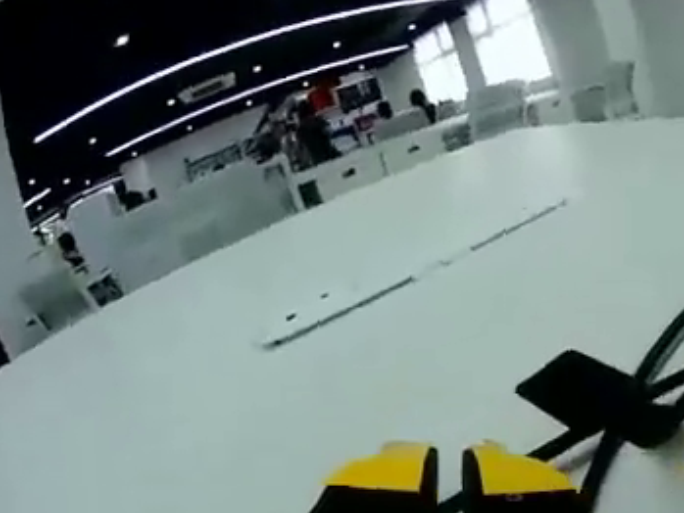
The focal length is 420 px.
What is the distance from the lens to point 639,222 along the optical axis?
0.236 meters

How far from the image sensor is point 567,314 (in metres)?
0.182

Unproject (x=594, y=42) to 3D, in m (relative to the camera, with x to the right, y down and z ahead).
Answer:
(2.283, -2.083, 3.000)

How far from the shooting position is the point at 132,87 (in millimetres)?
4181

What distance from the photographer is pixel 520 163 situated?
557 mm

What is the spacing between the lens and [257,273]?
0.508 m

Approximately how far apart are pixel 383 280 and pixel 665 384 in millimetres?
233

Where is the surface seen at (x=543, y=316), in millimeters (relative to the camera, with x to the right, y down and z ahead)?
(101, 31, 191)

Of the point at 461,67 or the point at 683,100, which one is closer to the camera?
the point at 683,100

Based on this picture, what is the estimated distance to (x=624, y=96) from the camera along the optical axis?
2.507 meters

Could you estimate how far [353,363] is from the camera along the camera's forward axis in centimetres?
22.5

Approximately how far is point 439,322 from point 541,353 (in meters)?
0.073

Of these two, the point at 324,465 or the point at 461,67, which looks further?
the point at 461,67

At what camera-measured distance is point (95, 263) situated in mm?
1936

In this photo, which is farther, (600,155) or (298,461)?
(600,155)

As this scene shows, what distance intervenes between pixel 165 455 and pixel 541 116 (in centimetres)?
286.0

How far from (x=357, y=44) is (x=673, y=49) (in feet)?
13.824

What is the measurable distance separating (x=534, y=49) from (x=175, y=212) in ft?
16.743

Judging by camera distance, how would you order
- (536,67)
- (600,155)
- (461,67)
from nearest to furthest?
(600,155) < (536,67) < (461,67)

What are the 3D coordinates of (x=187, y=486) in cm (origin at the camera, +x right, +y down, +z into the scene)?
(-8.2, 10.9, 17.1)

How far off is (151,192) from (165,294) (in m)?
5.762

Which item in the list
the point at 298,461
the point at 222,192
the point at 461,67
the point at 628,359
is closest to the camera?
the point at 628,359

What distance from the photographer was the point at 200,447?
199mm
